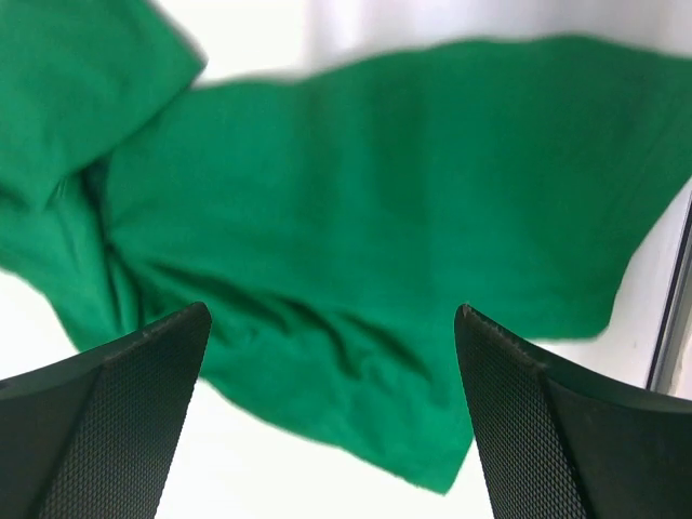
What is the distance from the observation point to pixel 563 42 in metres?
0.173

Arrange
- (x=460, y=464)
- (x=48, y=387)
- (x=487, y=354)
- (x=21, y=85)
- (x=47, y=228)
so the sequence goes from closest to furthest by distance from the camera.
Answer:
(x=48, y=387) → (x=487, y=354) → (x=21, y=85) → (x=47, y=228) → (x=460, y=464)

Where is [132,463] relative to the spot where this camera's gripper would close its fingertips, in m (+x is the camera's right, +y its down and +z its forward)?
(-0.043, 0.029, -0.052)

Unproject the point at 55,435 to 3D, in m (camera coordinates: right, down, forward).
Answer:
(-0.049, 0.029, 0.071)

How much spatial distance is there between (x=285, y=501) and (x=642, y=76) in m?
0.359

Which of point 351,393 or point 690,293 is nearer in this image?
point 690,293

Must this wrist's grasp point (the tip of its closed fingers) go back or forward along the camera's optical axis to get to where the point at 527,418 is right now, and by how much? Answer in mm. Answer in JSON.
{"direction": "back", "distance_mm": 62}

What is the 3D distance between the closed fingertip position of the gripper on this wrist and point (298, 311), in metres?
0.102

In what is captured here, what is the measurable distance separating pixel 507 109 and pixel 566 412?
15.0 cm

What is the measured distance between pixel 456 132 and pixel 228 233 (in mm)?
130

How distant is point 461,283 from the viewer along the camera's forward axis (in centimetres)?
21.4

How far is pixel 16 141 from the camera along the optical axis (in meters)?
0.223

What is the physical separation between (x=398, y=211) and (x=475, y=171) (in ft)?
0.133

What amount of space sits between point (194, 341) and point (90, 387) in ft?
0.174

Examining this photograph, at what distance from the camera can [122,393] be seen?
92mm

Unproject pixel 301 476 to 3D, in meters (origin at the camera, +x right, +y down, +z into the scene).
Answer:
(-0.034, 0.163, 0.323)

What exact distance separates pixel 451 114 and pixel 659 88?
0.271 feet

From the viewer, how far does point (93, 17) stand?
20.8cm

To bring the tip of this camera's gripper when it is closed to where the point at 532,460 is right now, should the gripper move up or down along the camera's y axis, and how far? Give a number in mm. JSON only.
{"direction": "down", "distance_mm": 23}

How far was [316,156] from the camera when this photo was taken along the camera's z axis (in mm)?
213

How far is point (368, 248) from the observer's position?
21.7 centimetres

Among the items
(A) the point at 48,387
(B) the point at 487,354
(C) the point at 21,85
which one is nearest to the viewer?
(A) the point at 48,387

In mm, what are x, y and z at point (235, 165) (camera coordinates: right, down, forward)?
(-59, -52, 225)

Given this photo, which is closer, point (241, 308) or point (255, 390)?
point (241, 308)

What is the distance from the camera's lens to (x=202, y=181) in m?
0.232

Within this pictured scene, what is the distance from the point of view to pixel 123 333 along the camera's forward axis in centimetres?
26.3

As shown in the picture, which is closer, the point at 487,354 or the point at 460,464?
the point at 487,354
